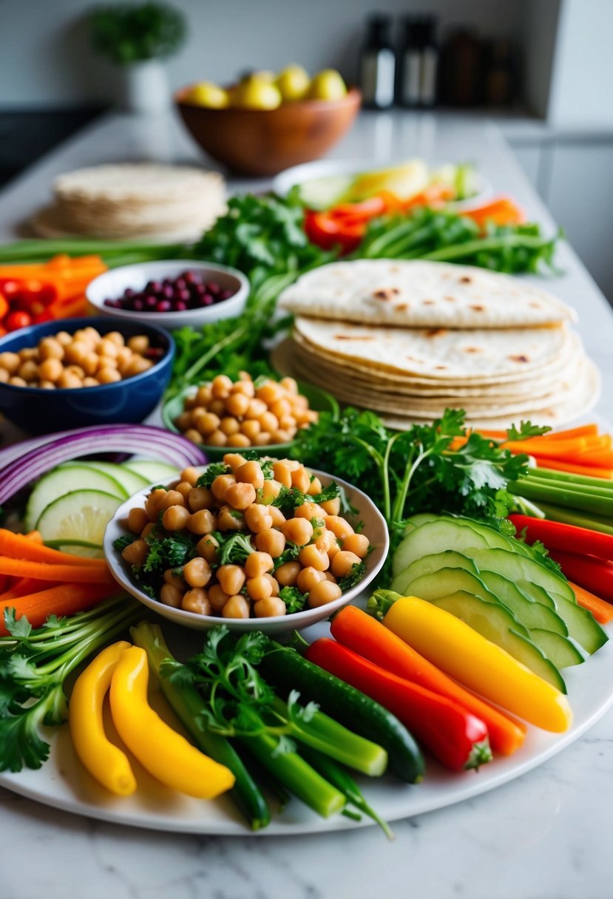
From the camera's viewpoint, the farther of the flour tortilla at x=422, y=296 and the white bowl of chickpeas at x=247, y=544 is the flour tortilla.
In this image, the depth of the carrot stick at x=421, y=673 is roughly 0.621 m.
